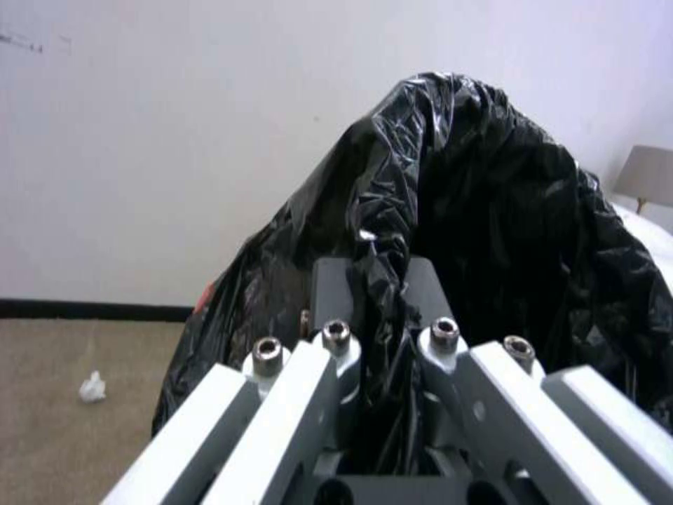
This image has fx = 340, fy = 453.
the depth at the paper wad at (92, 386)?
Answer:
Approximately 88.7 cm.
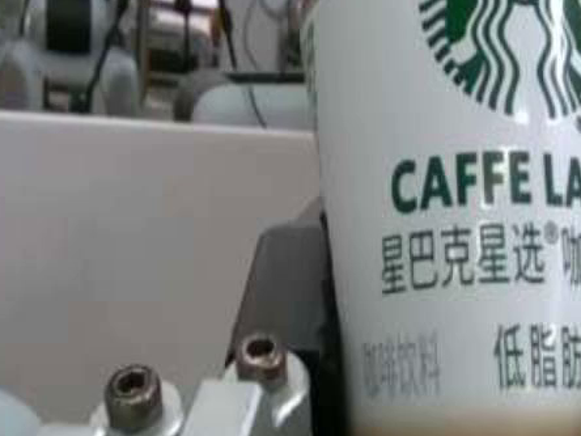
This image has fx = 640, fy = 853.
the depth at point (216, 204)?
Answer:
Approximately 103.0 cm.
